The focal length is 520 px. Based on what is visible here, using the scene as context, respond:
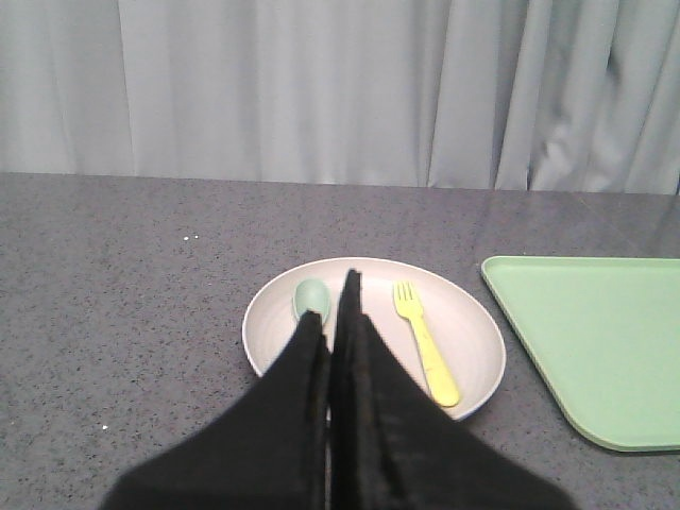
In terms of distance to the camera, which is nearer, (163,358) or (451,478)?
(451,478)

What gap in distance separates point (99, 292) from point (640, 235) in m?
0.68

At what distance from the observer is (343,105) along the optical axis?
0.75m

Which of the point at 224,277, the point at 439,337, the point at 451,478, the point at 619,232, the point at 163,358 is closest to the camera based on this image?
the point at 451,478

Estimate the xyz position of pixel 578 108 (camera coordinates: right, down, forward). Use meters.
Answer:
(0.351, -0.181, 0.775)

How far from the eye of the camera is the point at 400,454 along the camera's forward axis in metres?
0.07

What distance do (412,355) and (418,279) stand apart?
0.09 metres

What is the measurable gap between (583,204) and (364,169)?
338mm

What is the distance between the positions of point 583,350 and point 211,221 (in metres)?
0.45

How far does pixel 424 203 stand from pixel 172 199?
0.36 m

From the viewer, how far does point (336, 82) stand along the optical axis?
0.73m

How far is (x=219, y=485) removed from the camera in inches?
2.23

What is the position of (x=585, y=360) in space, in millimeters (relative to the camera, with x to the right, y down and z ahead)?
(222, 117, 475)

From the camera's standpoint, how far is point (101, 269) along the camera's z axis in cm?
55.7

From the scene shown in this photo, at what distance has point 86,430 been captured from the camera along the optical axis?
0.38 m

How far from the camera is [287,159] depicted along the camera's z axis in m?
0.78

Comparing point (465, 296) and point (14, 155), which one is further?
point (14, 155)

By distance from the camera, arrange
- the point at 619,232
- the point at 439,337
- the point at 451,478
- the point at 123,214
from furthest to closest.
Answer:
the point at 619,232 → the point at 123,214 → the point at 439,337 → the point at 451,478

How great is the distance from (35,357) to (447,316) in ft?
1.19

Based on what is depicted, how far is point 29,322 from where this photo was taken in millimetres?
477

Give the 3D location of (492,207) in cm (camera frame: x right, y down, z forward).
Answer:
(22.3, -3.5, 76.7)

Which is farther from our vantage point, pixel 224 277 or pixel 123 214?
pixel 123 214

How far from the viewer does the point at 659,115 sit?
30.87 inches
